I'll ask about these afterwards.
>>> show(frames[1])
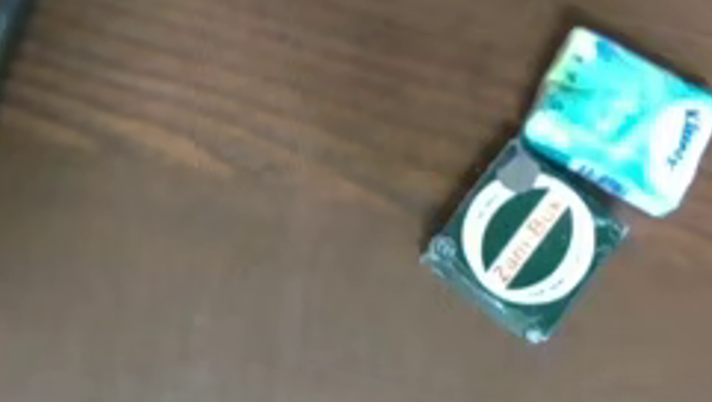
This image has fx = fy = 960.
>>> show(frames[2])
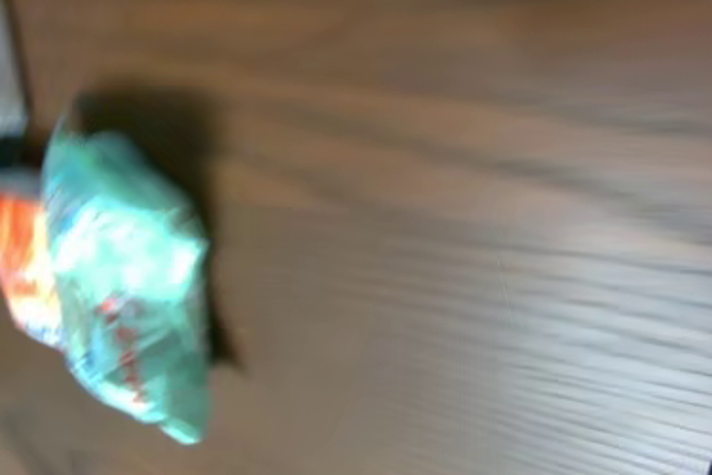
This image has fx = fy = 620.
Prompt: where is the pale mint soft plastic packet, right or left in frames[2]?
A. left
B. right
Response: A

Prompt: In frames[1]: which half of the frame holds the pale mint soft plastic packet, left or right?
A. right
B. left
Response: A

